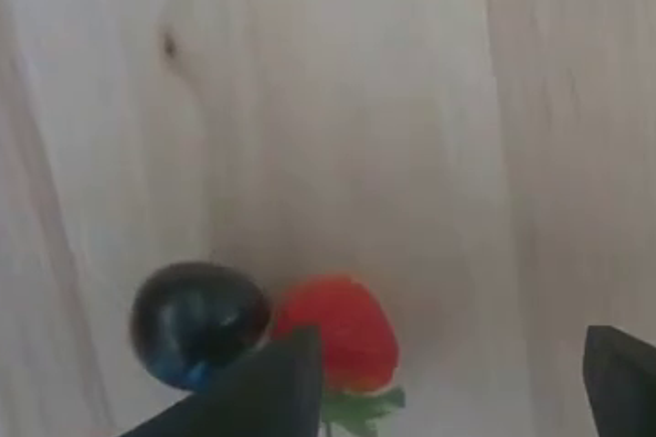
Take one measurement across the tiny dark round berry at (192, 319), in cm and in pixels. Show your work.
Physical size ≈ 2.6 cm
Opposite edges: (139, 359), (250, 278)
Apparent size = √((250 − 139)² + (359 − 278)²) = 137 px
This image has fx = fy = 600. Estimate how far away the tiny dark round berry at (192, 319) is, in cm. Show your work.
Depth = focal length × physical size / apparent size = 600 × 2.6 / 137 = 11.4 cm
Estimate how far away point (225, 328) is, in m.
0.109
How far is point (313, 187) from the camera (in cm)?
12.9
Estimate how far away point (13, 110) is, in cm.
12.3
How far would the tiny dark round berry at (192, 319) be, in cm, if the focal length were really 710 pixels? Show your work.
Depth = focal length × physical size / apparent size = 710 × 2.6 / 137 = 13.5 cm
